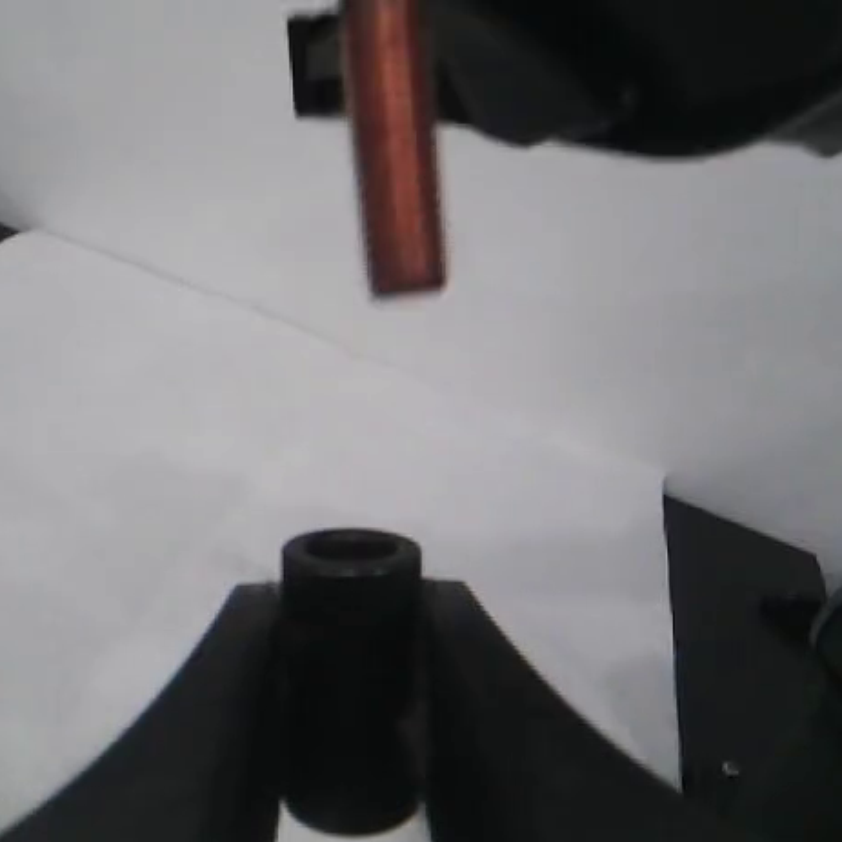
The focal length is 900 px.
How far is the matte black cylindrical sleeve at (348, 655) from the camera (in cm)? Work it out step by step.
True size ≈ 3.6 cm
Opposite edges: (348, 528), (348, 835)
Size in pixels = 835 − 528 = 307 px
Depth = focal length × true size / size in pixels = 900 × 3.6 / 307 = 10.6 cm
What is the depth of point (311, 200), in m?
0.657
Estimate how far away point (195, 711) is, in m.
0.084
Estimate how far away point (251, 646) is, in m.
0.096
